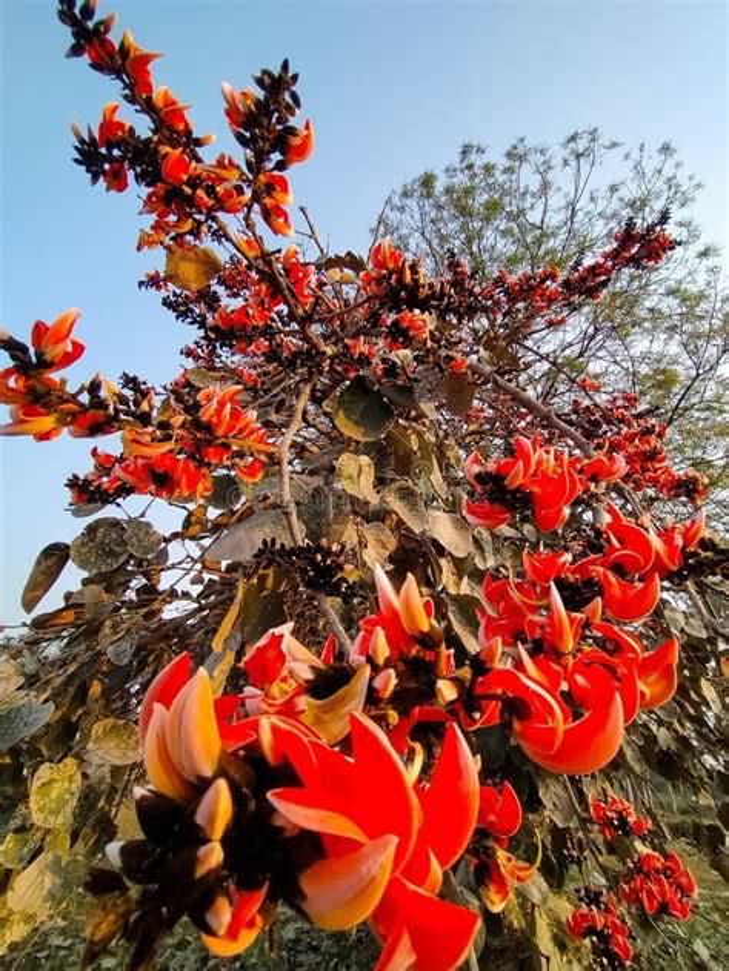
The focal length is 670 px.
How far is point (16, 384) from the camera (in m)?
0.368
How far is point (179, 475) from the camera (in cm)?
44.7
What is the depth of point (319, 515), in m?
0.506
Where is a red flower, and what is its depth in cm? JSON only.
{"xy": [137, 65], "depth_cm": 51.6}
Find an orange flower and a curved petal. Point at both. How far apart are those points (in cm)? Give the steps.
Orange flower: pixel (382, 838), depth ≈ 17.6 cm
Curved petal: pixel (382, 788), depth ≈ 18.9 cm
Difference in the image plane ≈ 0.7 cm
Depth difference = 18.9 - 17.6 = 1.3 cm
Straight-line distance = √(difference in the image plane² + depth difference²) = √(0.7² + 1.3²) = 1.5 cm
